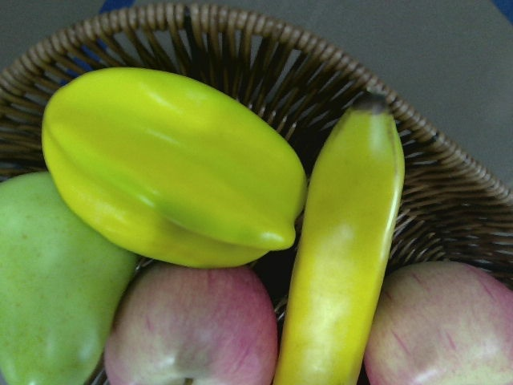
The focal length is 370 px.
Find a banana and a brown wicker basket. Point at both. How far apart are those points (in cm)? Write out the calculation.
Banana: at (353, 198), depth ≈ 13.9 cm
Brown wicker basket: at (298, 80), depth ≈ 15.0 cm
Difference in the image plane ≈ 5.1 cm
Depth difference = 15.0 − 13.9 = 1.1 cm
Total distance = √(difference in the image plane² + depth difference²) = √(5.1² + 1.1²) = 5.2 cm
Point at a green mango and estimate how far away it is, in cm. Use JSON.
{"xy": [65, 277], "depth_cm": 13.8}
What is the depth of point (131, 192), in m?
0.120
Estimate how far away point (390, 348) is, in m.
0.166
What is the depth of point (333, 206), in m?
0.143
